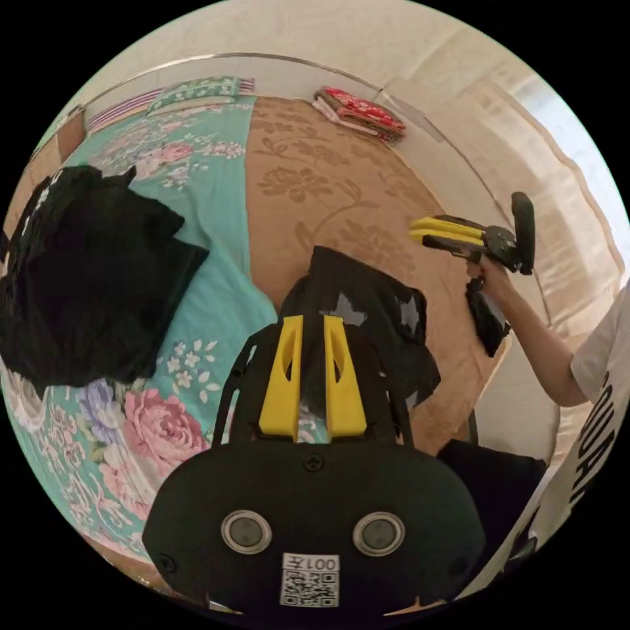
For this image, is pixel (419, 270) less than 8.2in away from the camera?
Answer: no
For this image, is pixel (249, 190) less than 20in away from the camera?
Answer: yes
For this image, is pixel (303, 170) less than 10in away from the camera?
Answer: no
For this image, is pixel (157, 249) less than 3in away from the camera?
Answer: no
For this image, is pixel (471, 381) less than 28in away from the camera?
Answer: yes
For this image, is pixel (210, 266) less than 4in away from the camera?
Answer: no
